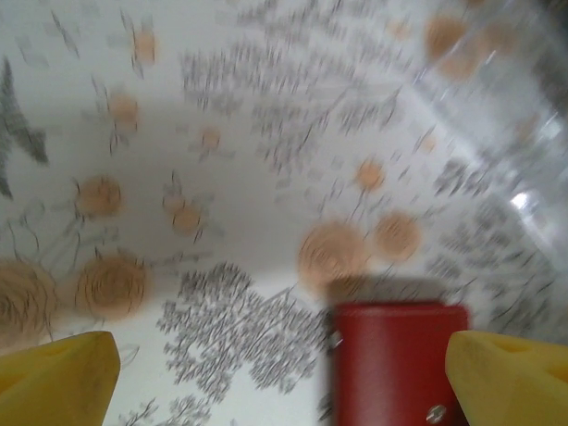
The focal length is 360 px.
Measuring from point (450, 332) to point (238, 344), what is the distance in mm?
105

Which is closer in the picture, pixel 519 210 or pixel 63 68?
pixel 63 68

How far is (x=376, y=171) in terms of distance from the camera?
0.679 feet

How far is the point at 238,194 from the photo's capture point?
180 millimetres

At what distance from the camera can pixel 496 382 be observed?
0.082 m

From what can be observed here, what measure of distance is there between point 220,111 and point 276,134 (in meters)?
0.031

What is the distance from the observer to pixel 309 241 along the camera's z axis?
0.613ft

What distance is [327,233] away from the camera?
191 mm

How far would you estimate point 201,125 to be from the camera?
0.180 m

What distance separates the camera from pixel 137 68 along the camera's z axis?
17.5cm

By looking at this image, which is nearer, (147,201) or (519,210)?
(147,201)

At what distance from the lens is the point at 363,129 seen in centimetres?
20.9

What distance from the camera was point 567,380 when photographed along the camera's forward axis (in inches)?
2.55

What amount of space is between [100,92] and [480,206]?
8.86 inches

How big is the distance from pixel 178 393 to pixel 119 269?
0.060 m

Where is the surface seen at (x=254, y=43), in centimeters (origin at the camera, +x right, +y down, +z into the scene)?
(-1.6, -9.3, 19.7)

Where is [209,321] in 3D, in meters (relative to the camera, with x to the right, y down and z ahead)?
(-0.034, 0.050, 0.165)

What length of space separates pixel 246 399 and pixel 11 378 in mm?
113

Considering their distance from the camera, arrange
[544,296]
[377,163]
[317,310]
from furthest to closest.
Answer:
[544,296], [377,163], [317,310]

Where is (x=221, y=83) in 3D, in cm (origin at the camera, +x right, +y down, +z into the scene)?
(-3.2, -6.7, 18.7)

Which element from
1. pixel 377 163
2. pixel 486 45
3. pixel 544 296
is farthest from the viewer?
pixel 486 45

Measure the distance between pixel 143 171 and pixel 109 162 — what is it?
0.59 inches
